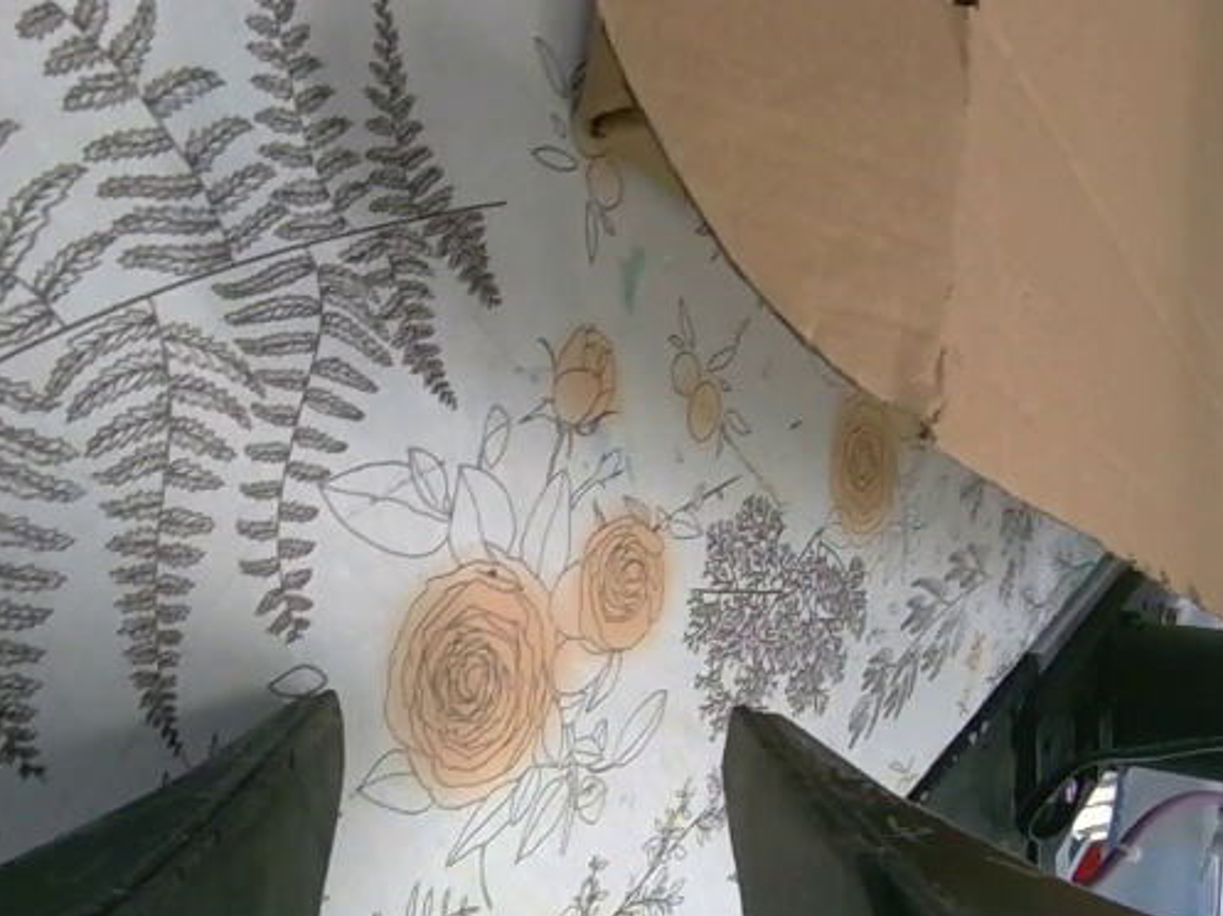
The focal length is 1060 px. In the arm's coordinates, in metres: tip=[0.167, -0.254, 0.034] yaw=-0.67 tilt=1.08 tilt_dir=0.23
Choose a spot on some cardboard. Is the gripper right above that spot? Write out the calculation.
Cardboard: pixel (919, 195)
Where the gripper would land: (411, 710)
Error right in the picture ≈ 0.025 m
Error up in the picture ≈ 0.072 m
Picture right, in the arm's axes = (cos(yaw), sin(yaw)) = (cos(-0.67), sin(-0.67)) = (0.784, -0.621)
Picture up, in the arm's axes = (-sin(yaw), cos(yaw)) = (0.621, 0.784)
Move = error right × picture right + error up × picture up = 0.025 × (0.784, -0.621) + 0.072 × (0.621, 0.784) = (0.064, 0.041) m
Target = tip + move = (0.167, -0.254) + (0.064, 0.041) = (0.231, -0.213) m
Distance to move = √(0.064² + 0.041²) = 0.076 m
Lined up (within 0.02 m)? 0.076 ≥ 0.02, so no
